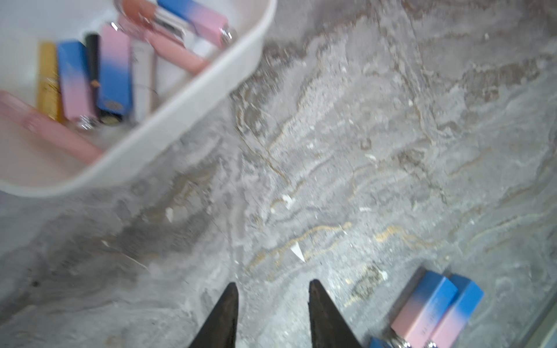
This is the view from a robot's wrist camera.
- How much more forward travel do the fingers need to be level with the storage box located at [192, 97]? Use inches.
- about 3.2 inches
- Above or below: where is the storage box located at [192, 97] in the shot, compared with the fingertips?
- above
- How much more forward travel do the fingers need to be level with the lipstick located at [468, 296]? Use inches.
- about 2.2 inches
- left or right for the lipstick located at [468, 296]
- right
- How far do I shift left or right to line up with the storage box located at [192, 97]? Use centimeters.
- left: 5.6 centimeters
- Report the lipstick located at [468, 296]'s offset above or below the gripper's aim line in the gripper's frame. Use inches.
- down: 3.6 inches
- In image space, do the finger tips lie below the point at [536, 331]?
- no
